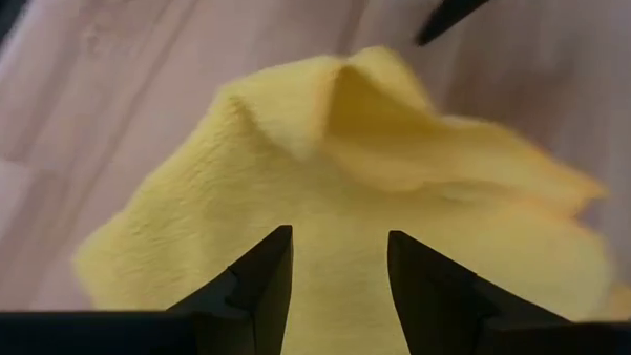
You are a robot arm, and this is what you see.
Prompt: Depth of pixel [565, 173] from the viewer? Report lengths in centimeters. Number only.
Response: 13.7

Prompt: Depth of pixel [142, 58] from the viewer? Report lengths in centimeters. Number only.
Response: 14.8

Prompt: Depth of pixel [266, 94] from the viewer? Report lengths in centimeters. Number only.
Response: 12.3

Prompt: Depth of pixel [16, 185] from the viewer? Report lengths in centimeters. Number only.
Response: 13.3

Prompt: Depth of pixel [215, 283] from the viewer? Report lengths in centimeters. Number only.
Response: 6.7

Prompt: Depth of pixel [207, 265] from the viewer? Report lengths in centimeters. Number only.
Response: 12.7

